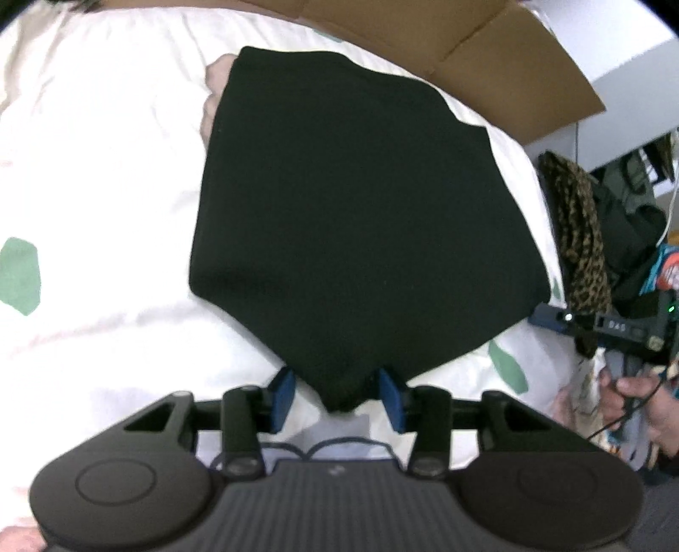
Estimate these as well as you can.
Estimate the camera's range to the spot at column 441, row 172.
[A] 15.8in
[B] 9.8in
B
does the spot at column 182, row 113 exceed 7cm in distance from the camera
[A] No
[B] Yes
B
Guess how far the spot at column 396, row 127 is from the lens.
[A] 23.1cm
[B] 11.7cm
A
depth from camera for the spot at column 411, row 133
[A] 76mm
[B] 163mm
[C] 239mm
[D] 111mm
C
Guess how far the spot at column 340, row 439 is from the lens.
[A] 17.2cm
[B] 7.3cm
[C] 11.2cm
A
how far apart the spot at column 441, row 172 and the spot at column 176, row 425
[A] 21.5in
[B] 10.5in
B
